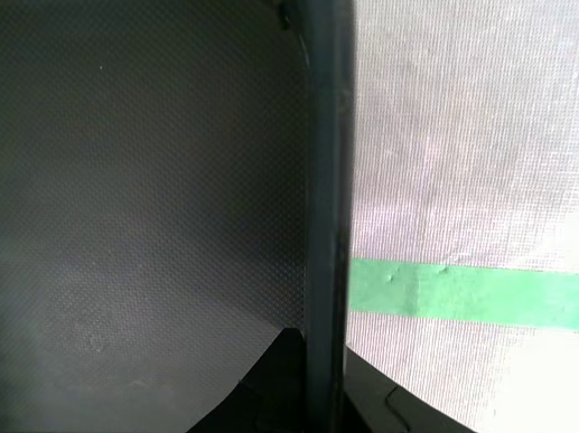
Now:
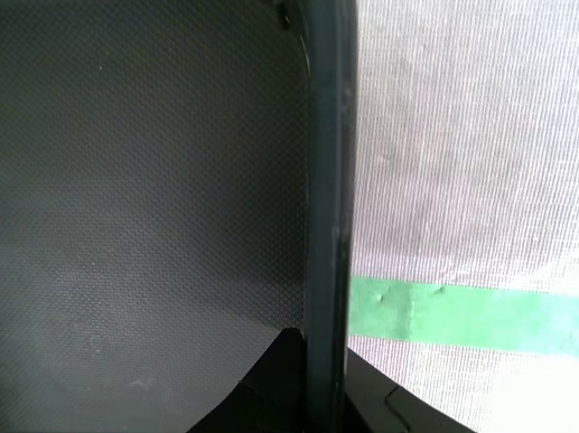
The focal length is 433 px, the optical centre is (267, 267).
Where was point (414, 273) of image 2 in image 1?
[421, 255]
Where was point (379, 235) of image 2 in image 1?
[388, 221]
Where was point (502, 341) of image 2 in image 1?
[501, 315]
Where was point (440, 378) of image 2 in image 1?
[445, 350]
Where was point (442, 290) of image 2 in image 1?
[447, 270]
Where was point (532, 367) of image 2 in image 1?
[528, 338]
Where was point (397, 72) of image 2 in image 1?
[403, 74]
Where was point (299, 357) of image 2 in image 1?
on the gripper
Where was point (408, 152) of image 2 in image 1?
[414, 146]
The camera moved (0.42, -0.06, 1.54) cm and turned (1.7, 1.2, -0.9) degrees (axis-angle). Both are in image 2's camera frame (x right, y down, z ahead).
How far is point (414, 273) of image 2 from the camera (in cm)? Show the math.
Match in image 1: (421, 255)
Lens distortion: small
Corrected for the turn = (421, 255) rotated by (-1.7, -1.2, 0.9) degrees = (411, 270)
Parallax in x = 411 − 414 = -3 px, too small to triangulate
Depth ≈ 12.9 cm
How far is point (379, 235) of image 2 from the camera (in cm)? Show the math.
Match in image 1: (388, 221)
Lens distortion: small
Corrected for the turn = (388, 221) rotated by (-1.7, -1.2, 0.9) degrees = (379, 236)
Parallax in y = 236 − 235 = 1 px, too small to triangulate
Depth ≈ 12.9 cm
